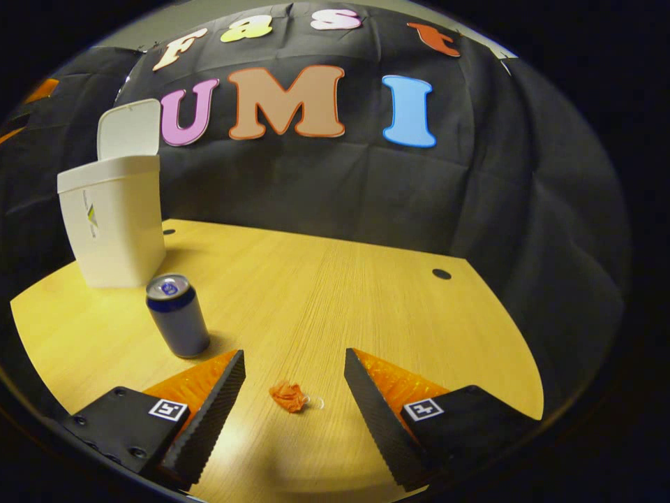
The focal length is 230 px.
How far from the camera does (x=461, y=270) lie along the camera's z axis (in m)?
0.654

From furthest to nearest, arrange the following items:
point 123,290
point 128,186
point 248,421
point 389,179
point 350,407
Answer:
point 389,179
point 123,290
point 128,186
point 350,407
point 248,421

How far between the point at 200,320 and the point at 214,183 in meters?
0.641

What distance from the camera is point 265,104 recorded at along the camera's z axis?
1.793 feet

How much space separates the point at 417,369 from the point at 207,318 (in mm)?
321

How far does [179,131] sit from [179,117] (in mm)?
68

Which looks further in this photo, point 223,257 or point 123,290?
point 223,257

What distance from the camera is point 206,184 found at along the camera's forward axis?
26.81 inches

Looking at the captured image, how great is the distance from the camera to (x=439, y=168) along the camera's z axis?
607mm

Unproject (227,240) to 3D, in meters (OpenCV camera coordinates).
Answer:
(-0.304, -0.041, 0.610)

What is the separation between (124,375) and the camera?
0.147m

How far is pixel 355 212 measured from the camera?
2.295 feet

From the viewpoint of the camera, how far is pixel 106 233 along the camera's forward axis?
0.796ft

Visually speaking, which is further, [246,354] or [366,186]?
[366,186]

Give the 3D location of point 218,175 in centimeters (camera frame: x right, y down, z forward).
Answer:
(-37.3, -30.5, 66.5)

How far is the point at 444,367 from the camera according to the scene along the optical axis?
0.271m

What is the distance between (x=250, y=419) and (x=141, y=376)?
15.0 centimetres

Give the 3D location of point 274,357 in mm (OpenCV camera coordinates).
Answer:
(-72, 151, 254)

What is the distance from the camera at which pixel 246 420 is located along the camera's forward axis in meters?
0.157

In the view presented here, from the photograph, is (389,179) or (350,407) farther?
(389,179)

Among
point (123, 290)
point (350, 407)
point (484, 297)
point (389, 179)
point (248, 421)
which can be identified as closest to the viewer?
point (248, 421)

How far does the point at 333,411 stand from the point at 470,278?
0.583 metres

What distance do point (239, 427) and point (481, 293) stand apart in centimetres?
61.4
